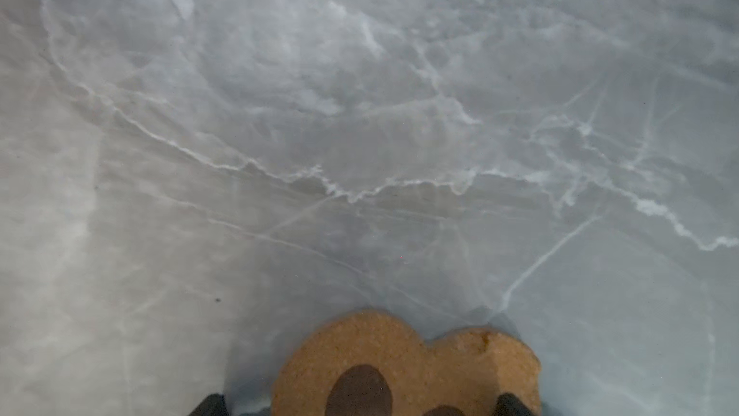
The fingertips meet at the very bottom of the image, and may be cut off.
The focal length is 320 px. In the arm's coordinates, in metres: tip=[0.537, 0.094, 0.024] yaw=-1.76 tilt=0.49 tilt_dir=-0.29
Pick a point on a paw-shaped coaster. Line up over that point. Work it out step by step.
Paw-shaped coaster: pixel (391, 342)
Spot straight below the gripper: (361, 401)
Offset right in the image ≈ 0.009 m
Offset up in the image ≈ 0.017 m
Image right, in the arm's axes = (cos(yaw), sin(yaw)) = (cos(-1.76), sin(-1.76)) = (-0.188, -0.982)
Image up, in the arm's axes = (-sin(yaw), cos(yaw)) = (0.982, -0.188)
Move = offset right × image right + offset up × image up = 0.009 × (-0.188, -0.982) + 0.017 × (0.982, -0.188) = (0.015, -0.012) m
Target = tip + move = (0.537, 0.094) + (0.015, -0.012) = (0.552, 0.082) m
Distance to move = √(0.015² + (-0.012)²) = 0.019 m
Lined up to begin with (within 0.02 m)? 0.019 < 0.02, so yes
